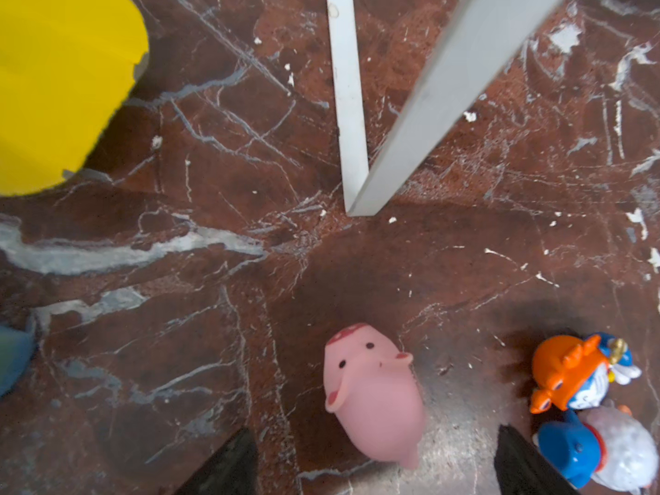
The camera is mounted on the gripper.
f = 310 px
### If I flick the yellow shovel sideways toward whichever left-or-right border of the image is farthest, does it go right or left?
right

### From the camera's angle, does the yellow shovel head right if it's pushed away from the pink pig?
no

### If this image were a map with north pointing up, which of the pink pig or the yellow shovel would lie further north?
the yellow shovel

